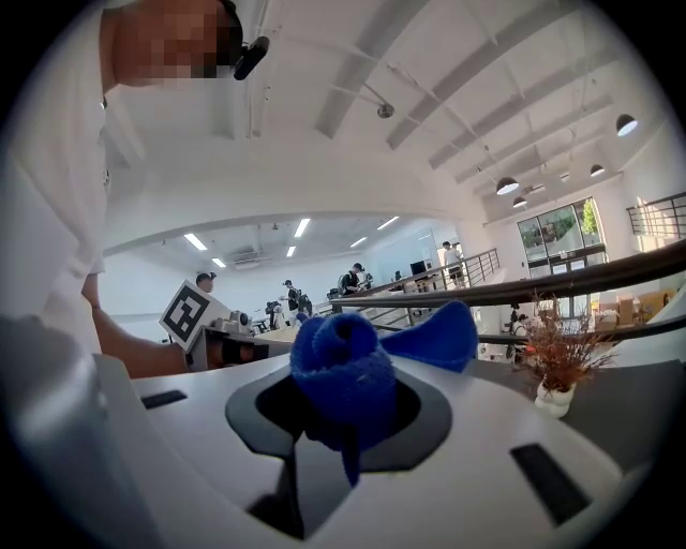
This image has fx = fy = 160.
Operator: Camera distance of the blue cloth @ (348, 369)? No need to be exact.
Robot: About 7 cm
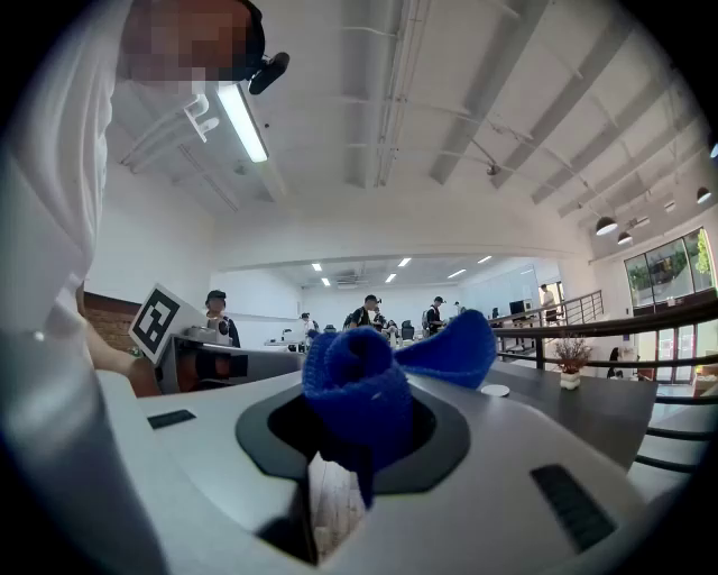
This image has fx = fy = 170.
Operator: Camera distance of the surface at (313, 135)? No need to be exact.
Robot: About 178 cm
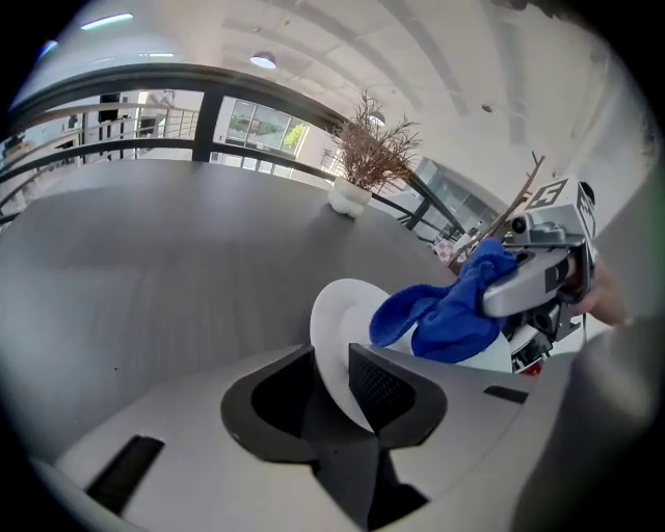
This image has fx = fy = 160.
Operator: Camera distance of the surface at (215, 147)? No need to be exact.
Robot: About 34 cm
